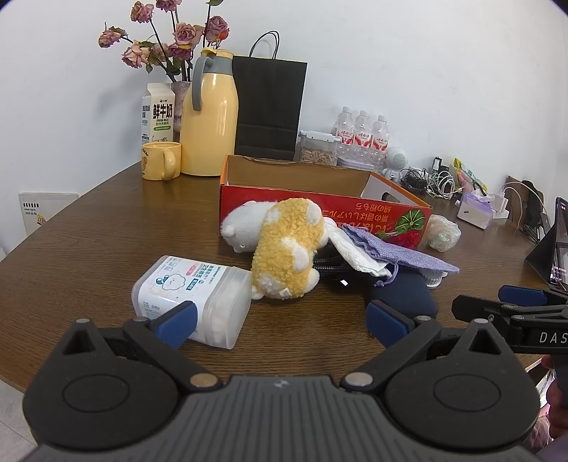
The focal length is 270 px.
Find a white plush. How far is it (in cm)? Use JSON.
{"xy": [241, 225], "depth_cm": 28.4}
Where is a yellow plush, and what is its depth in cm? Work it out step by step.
Location: (293, 230)
Edges: (279, 298), (301, 198)
Apparent size = sqrt((301 - 279)**2 + (298 - 198)**2) = 102 px
Physical size ~ 9.7 cm
Depth = focal length * physical size / apparent size = 270 * 9.7 / 102 = 25.7 cm
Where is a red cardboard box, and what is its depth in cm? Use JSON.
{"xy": [355, 186], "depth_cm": 58.8}
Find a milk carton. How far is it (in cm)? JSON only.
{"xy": [158, 100], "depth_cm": 57.1}
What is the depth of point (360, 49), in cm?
69.2
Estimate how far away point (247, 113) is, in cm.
68.2
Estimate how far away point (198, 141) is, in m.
0.56
